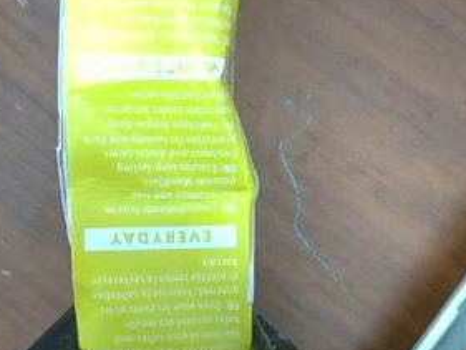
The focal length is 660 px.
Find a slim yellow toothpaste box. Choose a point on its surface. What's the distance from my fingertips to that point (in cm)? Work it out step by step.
Where the fingertips would meet: at (167, 317), depth ≈ 14.9 cm
Slim yellow toothpaste box: at (158, 178), depth ≈ 11.6 cm
Forward = object depth - fingertip depth = 11.6 - 14.9 = -3.3 cm
Right of the fingertips ≈ -0.1 cm
Down from the fingertips ≈ -2.9 cm
Total distance = √(forward² + right² + down²) = √((-3.3)² + (-0.1)² + (-2.9)²) = 4.4 cm
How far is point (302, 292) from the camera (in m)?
0.189
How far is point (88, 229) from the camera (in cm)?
11.6
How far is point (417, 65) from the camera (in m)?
0.182
